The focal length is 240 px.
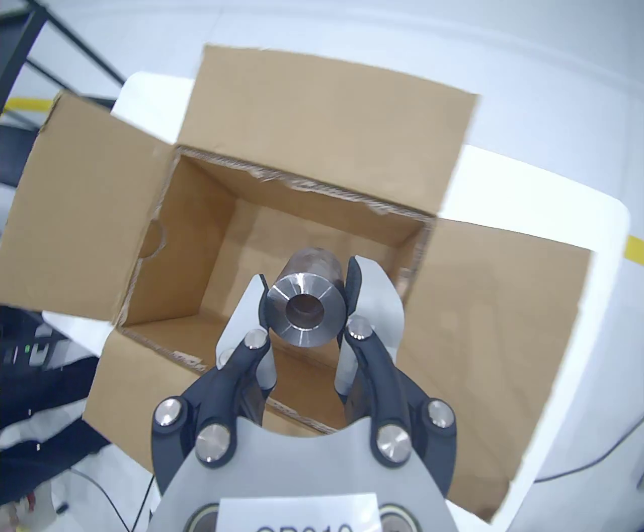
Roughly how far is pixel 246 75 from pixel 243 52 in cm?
3.0

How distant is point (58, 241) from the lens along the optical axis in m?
0.241

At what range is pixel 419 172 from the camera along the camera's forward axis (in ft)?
0.753

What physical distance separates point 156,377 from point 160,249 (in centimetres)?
15.2

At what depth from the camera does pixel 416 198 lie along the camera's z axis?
0.230 m

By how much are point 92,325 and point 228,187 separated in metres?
0.393

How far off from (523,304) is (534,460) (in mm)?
335

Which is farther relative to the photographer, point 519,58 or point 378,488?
point 519,58

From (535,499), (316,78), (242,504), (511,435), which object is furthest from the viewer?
(535,499)

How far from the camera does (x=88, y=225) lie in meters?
0.256

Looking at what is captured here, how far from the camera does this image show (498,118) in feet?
3.265

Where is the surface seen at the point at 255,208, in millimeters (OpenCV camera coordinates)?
(-109, -89, 426)

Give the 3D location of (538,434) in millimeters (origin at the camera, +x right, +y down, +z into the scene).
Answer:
(327, 258, 330)

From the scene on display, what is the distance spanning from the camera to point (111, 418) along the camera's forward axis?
253mm

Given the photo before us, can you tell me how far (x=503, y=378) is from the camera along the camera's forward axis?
0.184 meters

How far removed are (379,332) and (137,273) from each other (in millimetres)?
312

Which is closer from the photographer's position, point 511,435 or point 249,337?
point 249,337

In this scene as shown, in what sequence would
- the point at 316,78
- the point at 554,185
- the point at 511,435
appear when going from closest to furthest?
the point at 511,435 < the point at 316,78 < the point at 554,185

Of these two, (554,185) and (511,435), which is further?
(554,185)

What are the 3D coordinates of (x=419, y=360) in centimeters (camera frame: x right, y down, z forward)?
(8.9, 8.8, 21.1)

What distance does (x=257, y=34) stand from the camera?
3.980 feet

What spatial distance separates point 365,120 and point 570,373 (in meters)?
0.460

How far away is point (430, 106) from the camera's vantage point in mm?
229
